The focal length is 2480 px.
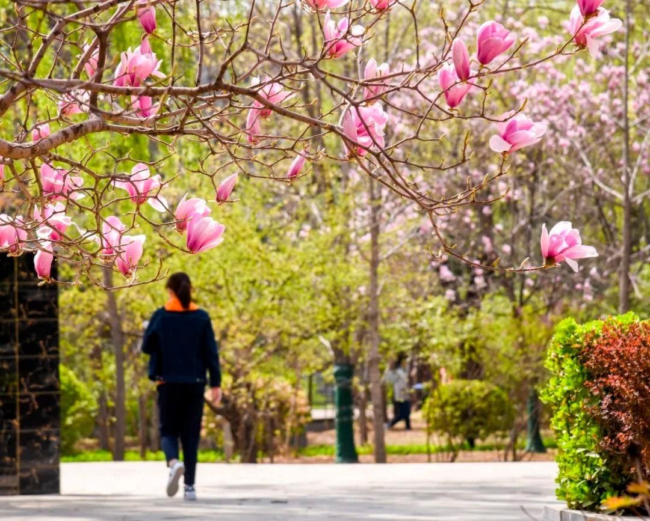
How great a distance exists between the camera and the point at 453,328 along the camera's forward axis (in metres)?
39.6

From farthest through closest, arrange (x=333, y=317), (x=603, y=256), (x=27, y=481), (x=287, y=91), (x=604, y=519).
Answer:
(x=603, y=256) → (x=333, y=317) → (x=27, y=481) → (x=604, y=519) → (x=287, y=91)

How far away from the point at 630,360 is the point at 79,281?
4.48 metres

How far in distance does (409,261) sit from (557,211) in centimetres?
296

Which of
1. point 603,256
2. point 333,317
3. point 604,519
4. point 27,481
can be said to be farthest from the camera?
point 603,256

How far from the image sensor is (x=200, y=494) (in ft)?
69.3

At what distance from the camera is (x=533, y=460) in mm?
37531

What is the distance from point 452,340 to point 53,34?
3179 centimetres

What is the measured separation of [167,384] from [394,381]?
38.5 m

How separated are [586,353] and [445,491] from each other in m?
7.97

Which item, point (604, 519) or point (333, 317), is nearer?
point (604, 519)

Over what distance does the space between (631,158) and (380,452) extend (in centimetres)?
965

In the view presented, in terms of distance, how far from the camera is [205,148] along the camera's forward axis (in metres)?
31.7

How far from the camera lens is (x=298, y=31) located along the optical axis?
131 ft

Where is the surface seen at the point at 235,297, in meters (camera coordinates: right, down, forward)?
(-1.26, 0.53, 35.03)

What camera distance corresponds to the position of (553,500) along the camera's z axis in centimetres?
1845

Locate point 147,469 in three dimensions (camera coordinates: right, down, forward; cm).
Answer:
(-209, 247, 2922)

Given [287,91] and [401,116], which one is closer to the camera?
[287,91]

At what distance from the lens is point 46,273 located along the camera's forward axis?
940 centimetres

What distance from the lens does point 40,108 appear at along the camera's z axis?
28.0 m

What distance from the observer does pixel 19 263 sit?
2100cm

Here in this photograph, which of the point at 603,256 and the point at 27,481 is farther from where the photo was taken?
the point at 603,256

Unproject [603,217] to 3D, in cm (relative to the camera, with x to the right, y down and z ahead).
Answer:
(491, -75, 4378)
